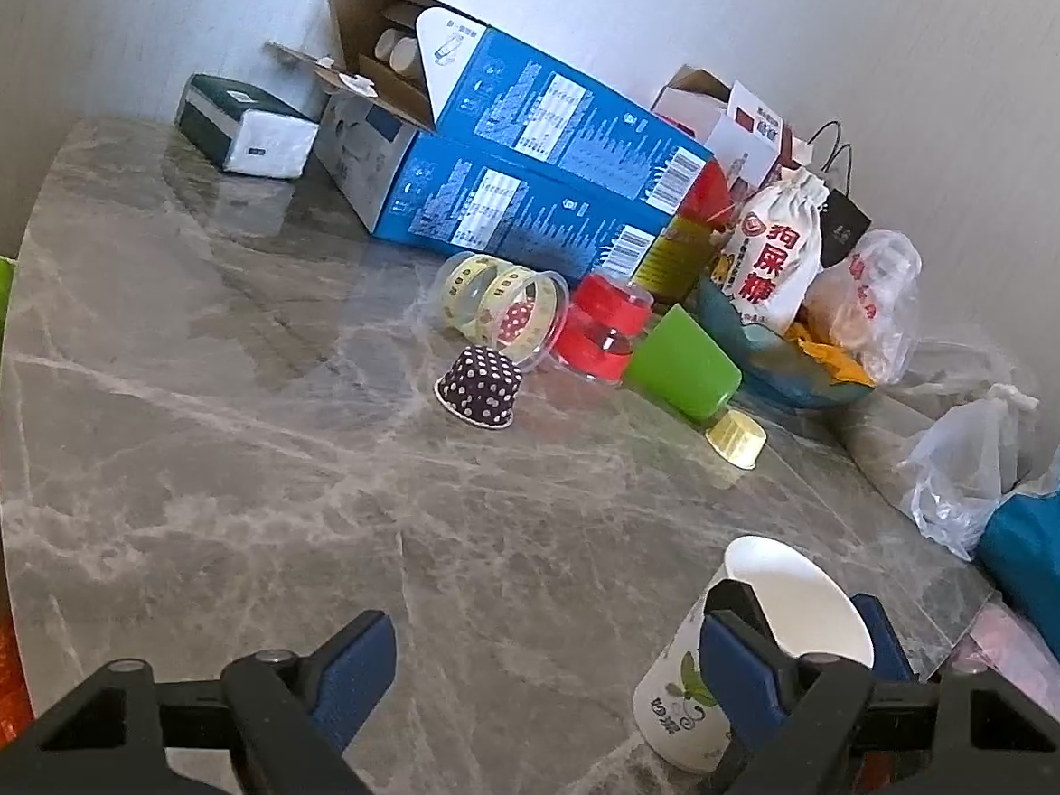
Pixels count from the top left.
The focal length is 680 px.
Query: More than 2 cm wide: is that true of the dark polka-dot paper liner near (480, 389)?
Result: yes
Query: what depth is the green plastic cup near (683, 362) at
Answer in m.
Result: Looks like 0.525 m.
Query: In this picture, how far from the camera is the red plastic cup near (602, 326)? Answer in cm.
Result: Maybe 50.0 cm.
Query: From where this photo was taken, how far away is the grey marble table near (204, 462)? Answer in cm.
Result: Roughly 25.3 cm from the viewpoint.
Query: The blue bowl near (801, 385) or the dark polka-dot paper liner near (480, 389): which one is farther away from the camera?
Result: Farther: the blue bowl
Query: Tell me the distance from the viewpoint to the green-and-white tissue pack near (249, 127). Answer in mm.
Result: About 496 mm.
